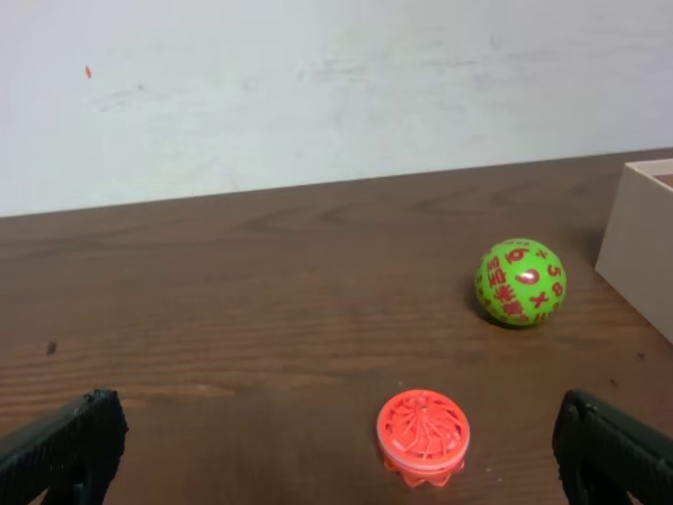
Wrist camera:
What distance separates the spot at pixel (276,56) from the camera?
51 cm
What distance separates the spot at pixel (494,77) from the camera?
56 cm
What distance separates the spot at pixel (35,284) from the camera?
45 cm
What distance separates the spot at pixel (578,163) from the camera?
63 cm
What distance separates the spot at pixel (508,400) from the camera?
30 cm
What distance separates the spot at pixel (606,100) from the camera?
59 cm
